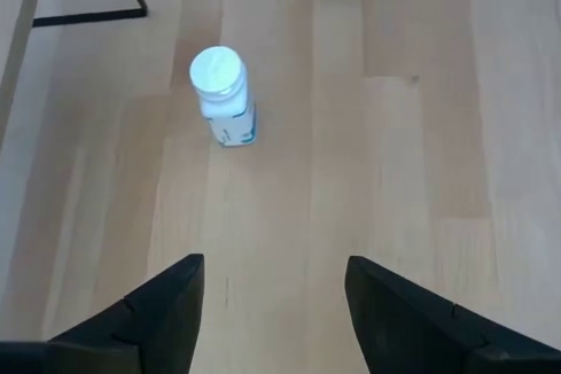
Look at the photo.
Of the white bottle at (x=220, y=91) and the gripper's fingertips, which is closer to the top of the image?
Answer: the white bottle at (x=220, y=91)
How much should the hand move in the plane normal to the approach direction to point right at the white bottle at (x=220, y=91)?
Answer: 0.027 m left; 0.045 m up
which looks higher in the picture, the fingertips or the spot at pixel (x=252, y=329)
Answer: the fingertips
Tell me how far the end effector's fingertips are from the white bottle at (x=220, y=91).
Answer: 0.190 m
